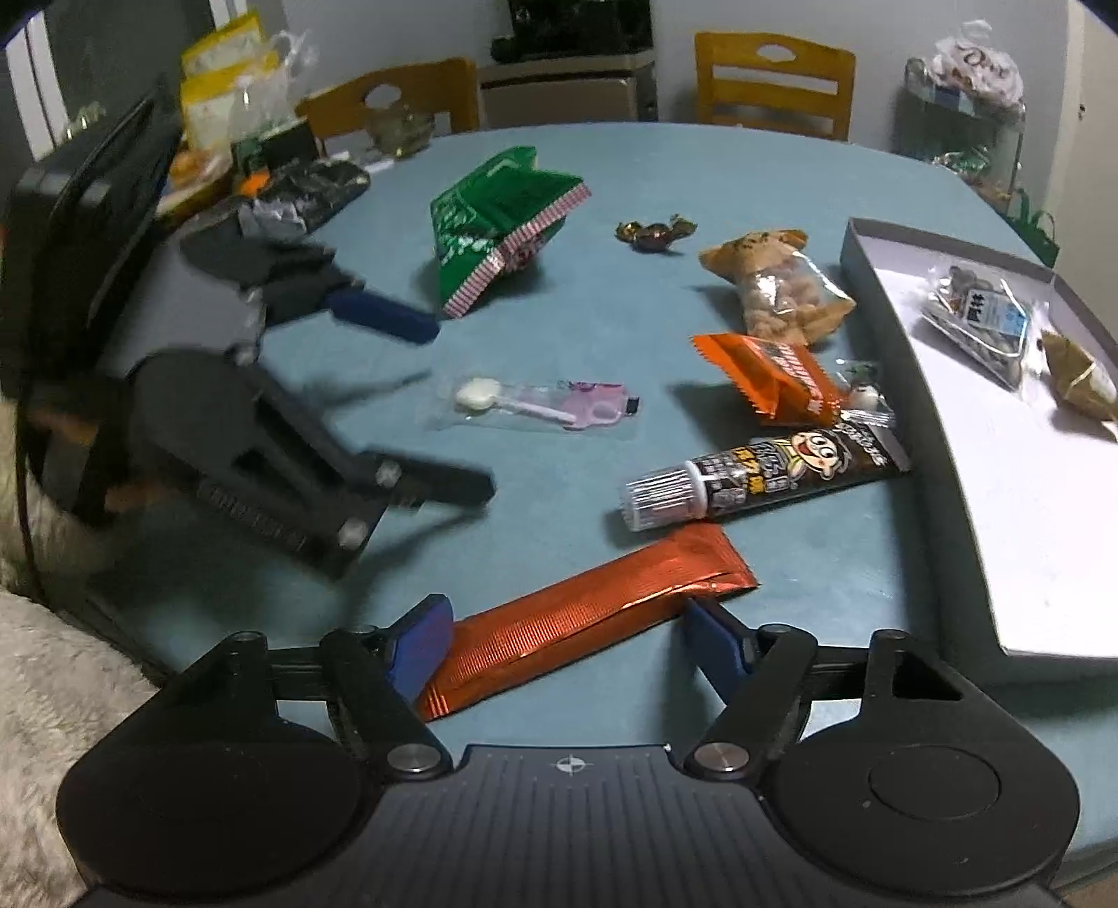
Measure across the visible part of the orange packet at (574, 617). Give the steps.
Actual size ≈ 2.5 cm
Opposite edges: (560, 582), (590, 654)
Size in pixels = sqrt((590 - 560)^2 + (654 - 582)^2) = 78 px
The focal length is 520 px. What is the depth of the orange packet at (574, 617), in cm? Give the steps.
Depth = focal length * actual size / size in pixels = 520 * 2.5 / 78 = 16.7 cm
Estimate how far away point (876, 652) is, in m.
0.078
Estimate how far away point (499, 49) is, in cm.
100.8
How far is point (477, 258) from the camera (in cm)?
28.9
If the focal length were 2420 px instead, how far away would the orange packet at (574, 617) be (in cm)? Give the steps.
Depth = focal length * actual size / size in pixels = 2420 * 2.5 / 78 = 77.6 cm
